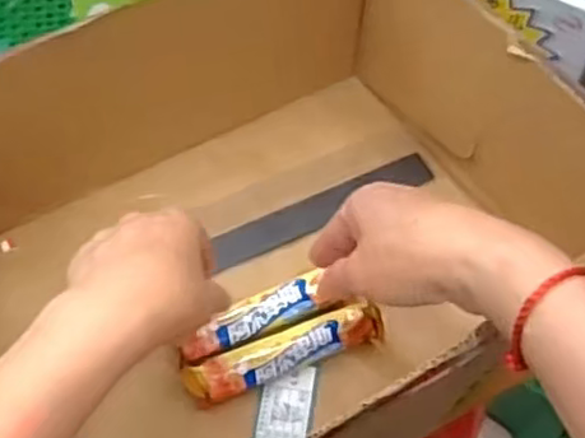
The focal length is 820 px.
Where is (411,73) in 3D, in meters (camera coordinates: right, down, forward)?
(0.083, -0.103, 0.601)

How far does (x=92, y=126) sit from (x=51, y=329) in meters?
0.262

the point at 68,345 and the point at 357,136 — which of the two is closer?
the point at 68,345

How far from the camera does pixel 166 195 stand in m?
0.588

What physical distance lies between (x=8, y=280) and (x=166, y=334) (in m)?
0.244

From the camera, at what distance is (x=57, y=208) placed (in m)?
0.592

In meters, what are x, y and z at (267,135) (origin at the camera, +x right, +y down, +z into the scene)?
(-0.020, -0.063, 0.632)

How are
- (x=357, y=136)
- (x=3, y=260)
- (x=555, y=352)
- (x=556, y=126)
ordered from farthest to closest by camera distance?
(x=357, y=136) → (x=3, y=260) → (x=556, y=126) → (x=555, y=352)

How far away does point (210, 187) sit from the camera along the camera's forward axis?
594 millimetres

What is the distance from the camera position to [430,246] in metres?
0.356

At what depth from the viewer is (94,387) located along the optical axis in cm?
32.2

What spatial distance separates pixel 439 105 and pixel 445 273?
258 millimetres

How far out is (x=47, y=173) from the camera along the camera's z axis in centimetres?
56.6

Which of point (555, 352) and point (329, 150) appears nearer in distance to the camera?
point (555, 352)

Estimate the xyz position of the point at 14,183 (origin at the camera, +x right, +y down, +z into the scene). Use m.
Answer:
(-0.192, -0.025, 0.555)

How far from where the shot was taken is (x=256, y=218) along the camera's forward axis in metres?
0.578

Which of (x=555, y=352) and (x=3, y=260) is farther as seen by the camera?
(x=3, y=260)

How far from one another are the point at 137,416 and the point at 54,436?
204 mm

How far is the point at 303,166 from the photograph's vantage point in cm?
61.1

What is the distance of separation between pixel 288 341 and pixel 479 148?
0.189m

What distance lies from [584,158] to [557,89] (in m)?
0.041

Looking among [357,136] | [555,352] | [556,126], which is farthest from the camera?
[357,136]

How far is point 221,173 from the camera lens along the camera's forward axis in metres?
0.604
